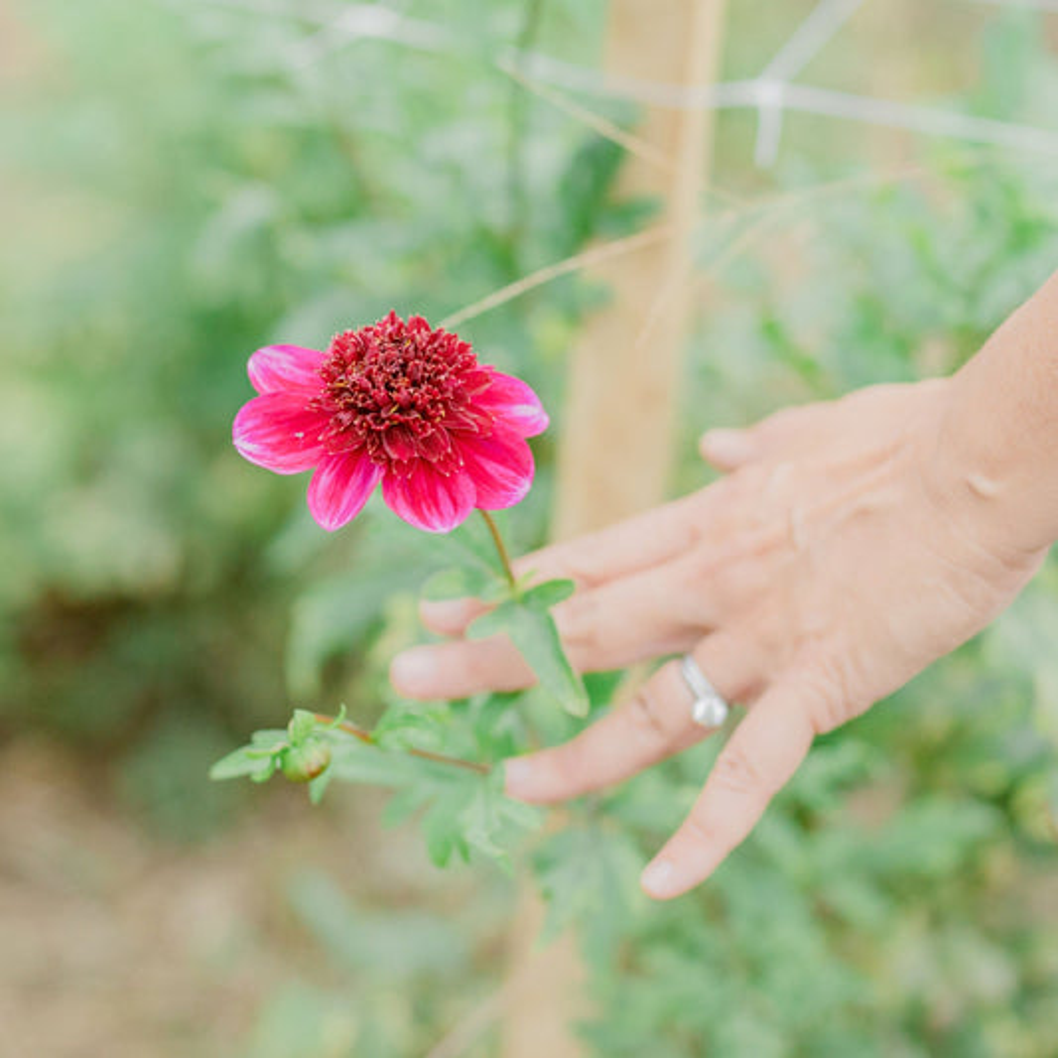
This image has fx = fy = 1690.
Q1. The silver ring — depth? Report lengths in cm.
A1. 48.5

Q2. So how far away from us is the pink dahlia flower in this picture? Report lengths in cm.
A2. 41.5

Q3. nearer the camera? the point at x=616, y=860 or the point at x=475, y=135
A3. point at x=616, y=860

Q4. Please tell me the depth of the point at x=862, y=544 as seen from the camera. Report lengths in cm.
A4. 46.8

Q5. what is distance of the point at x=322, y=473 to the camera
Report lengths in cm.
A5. 42.4

